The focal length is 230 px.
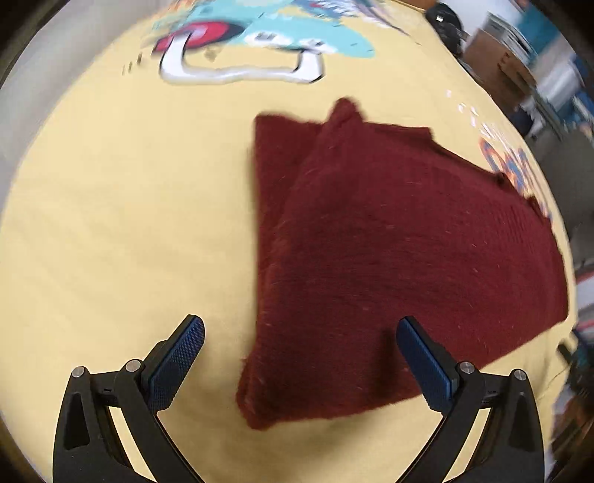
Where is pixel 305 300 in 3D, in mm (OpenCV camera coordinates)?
(4, 27, 124)

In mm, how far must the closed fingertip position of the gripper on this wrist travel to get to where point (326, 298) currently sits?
18

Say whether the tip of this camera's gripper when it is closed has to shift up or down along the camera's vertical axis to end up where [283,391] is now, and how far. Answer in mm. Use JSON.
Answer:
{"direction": "down", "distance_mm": 43}

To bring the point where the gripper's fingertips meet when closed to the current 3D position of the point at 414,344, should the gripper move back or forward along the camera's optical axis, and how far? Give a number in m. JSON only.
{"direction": "back", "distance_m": 0.039}

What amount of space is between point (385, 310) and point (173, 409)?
0.158m

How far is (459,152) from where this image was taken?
23.8 cm

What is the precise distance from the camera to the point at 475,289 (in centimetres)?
14.8

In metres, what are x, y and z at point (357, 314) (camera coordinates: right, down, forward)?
(0.034, 0.037, 0.128)

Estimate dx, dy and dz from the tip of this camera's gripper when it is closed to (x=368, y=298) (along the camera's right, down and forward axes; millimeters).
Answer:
(42, -7, 0)

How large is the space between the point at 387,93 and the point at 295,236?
27.9 cm

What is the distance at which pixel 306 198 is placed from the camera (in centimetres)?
13.7

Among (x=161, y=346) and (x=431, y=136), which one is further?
(x=431, y=136)

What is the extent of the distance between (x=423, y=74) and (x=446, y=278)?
0.479 m

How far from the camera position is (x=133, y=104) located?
0.612 feet

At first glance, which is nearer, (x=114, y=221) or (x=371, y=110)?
(x=114, y=221)

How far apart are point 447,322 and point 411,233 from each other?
7.3cm

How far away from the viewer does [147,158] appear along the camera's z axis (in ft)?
0.547

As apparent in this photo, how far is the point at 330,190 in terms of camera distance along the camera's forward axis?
0.458 ft

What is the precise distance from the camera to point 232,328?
14.1cm

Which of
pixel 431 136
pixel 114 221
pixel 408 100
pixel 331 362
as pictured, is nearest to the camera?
pixel 331 362

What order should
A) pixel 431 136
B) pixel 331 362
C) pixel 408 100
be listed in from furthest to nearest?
pixel 408 100 → pixel 431 136 → pixel 331 362

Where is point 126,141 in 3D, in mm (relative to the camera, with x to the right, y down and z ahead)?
(-181, -115, 169)

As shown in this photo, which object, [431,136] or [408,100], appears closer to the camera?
[431,136]

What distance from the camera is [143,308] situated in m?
0.134

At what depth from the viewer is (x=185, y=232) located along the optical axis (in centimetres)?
15.5

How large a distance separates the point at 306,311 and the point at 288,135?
123 mm

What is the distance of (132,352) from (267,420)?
10.7 cm
